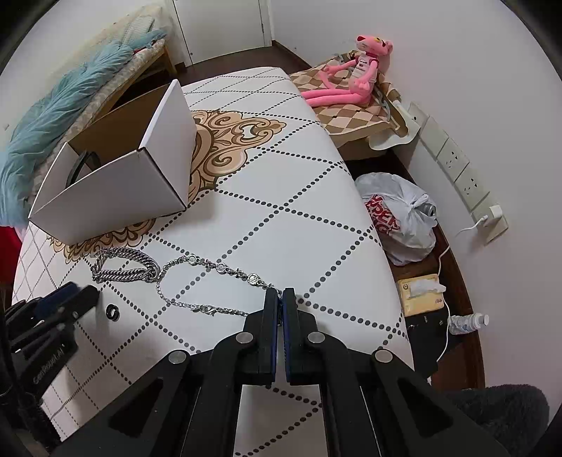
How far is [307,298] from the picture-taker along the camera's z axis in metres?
0.13

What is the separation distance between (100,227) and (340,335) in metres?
0.22

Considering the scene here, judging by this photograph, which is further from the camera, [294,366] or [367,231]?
[367,231]

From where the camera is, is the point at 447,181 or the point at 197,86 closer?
the point at 197,86

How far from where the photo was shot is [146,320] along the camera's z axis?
0.13m

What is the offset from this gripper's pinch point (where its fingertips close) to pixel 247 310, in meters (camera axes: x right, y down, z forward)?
(-0.021, 0.008, 0.001)

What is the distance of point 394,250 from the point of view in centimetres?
52.5

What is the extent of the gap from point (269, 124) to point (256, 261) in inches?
5.97

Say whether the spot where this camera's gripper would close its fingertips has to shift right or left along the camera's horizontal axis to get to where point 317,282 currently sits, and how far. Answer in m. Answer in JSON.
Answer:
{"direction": "right", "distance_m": 0.023}

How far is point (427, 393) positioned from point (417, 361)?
1.885 feet

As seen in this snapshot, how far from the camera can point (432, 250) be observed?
1.794ft

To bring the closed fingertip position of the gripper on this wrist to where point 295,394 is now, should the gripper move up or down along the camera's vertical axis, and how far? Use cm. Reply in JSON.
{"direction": "down", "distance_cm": 5.6}

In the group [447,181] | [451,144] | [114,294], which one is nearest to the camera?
[114,294]

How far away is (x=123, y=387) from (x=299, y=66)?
183.8 cm

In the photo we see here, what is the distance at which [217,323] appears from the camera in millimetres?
127

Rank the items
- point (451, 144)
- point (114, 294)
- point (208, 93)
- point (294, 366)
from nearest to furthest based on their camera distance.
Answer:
point (294, 366), point (114, 294), point (208, 93), point (451, 144)

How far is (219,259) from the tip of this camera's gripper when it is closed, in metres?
0.05

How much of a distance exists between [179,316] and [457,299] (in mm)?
687

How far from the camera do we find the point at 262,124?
0.691 feet

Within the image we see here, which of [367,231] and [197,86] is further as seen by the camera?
[197,86]

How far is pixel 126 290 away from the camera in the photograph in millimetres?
141

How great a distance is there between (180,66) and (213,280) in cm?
255.9

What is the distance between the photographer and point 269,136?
20.0 cm

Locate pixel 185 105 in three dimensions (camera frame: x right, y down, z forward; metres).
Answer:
(-0.097, -0.138, 0.179)

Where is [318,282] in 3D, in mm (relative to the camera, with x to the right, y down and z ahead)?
(25, 27, 134)

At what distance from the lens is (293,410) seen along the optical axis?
10.0 cm

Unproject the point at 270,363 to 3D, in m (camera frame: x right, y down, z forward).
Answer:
(-0.003, 0.045, 0.070)
